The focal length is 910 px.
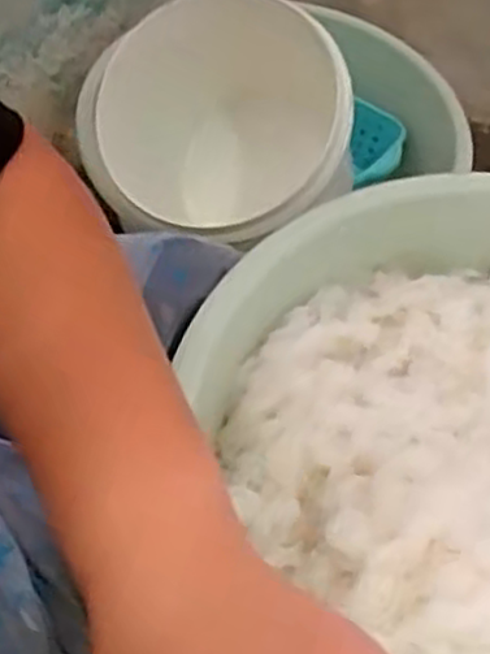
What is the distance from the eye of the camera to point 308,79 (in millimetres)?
1004

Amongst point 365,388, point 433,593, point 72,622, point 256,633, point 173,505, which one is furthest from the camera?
point 365,388

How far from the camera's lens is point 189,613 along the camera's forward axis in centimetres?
26.5

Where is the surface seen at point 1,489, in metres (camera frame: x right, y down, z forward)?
(-0.142, 0.095, 0.524)

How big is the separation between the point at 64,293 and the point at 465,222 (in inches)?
16.40

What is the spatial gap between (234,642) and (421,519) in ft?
0.919

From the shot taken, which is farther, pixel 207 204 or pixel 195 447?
pixel 207 204

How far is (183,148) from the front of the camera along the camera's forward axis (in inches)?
44.04

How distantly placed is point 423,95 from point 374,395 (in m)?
0.702

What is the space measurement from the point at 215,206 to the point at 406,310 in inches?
21.08

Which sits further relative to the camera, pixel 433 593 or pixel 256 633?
pixel 433 593

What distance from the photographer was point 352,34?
1.218 meters

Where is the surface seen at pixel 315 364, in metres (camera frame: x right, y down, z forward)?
(0.048, 0.026, 0.628)

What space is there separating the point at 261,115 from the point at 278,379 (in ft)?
1.697

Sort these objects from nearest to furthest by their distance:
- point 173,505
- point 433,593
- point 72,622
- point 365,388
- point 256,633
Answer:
point 256,633, point 173,505, point 433,593, point 72,622, point 365,388

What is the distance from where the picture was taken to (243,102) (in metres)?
1.053

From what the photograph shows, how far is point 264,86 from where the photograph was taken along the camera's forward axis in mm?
1028

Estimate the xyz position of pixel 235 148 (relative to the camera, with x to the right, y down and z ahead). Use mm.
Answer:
(-12, -218, 1104)

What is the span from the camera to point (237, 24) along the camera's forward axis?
0.974 meters

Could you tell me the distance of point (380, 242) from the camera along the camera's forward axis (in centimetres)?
67.5

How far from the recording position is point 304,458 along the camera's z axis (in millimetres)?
592

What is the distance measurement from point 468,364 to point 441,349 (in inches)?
0.82
